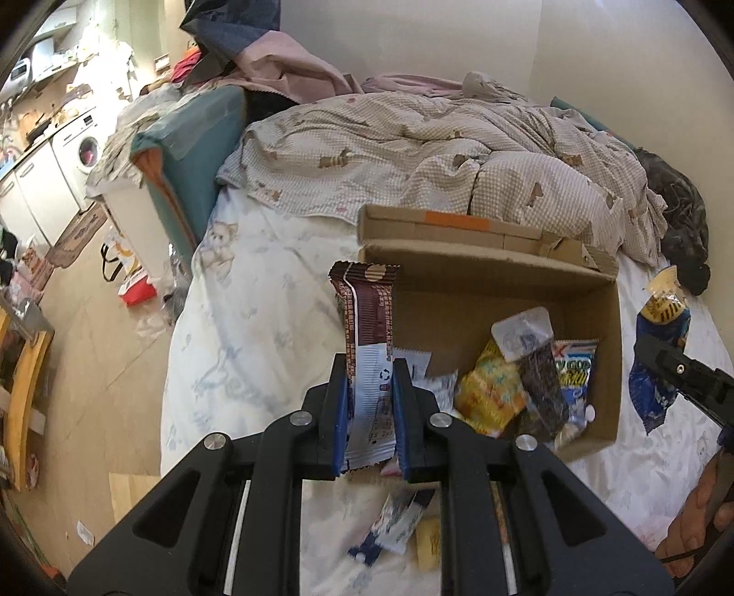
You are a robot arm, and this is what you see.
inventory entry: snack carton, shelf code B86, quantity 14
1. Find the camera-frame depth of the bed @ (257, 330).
334 millimetres
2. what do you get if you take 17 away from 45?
28
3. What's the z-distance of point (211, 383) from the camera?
283 millimetres
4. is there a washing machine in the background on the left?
yes, there's a white one over by the counter.
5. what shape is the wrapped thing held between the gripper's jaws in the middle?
it's long, narrow and roughly rectangular.
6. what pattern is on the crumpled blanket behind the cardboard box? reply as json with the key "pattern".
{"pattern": "small checks with little brown figures"}
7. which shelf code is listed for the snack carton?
B86
